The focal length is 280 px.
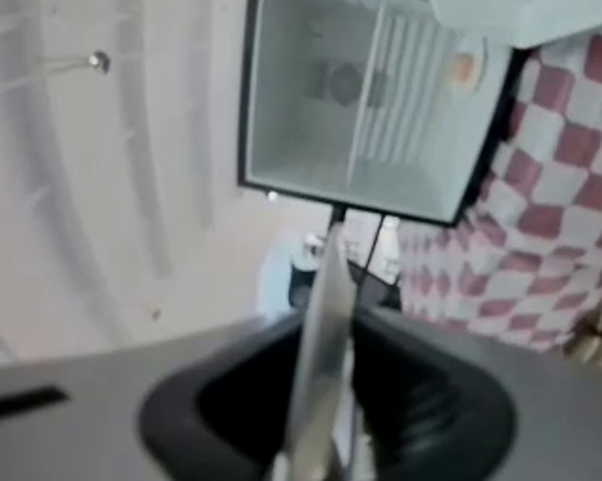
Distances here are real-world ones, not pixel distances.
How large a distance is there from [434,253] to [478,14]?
1.807ft

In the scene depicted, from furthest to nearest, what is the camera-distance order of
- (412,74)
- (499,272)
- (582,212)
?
(412,74)
(499,272)
(582,212)

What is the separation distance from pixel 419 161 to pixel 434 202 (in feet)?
0.554

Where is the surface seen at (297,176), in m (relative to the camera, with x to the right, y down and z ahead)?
(-0.008, -0.127, 0.557)

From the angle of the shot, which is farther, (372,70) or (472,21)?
(372,70)

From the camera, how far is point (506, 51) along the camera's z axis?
1.032 ft

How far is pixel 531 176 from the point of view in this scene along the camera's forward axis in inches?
13.22

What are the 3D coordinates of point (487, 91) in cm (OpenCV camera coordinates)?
(31.4, -23.8, 37.2)

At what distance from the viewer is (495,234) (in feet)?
1.380

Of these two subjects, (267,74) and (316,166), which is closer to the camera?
(267,74)

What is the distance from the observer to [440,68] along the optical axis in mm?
508

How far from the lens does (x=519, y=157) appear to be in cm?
35.4

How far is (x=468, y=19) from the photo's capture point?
24.4 cm

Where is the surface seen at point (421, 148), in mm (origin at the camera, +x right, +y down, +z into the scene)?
(296, -219, 630)

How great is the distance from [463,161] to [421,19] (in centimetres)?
31.7

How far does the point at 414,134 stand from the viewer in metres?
0.614

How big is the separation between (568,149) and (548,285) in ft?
0.947

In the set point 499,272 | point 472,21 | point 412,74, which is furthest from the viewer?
point 412,74

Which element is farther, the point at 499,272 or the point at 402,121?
the point at 402,121

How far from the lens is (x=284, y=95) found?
578 millimetres

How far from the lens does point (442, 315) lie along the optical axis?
23.03 inches

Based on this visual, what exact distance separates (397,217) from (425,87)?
0.312 m

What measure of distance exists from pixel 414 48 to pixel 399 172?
0.289m
